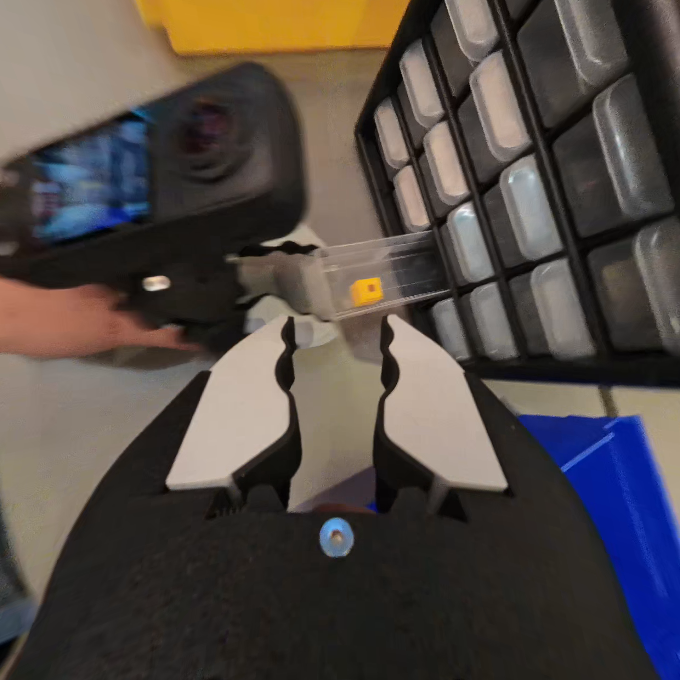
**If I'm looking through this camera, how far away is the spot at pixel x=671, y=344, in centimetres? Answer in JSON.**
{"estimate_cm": 11.8}

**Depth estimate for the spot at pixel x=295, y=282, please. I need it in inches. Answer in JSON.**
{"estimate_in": 10.4}

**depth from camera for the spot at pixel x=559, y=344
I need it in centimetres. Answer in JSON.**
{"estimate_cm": 16.1}

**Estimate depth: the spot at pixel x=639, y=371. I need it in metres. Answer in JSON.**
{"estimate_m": 0.131}

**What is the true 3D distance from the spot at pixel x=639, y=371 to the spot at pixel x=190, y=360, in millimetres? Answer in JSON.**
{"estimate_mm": 281}

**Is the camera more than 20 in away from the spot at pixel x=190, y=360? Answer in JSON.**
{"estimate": false}

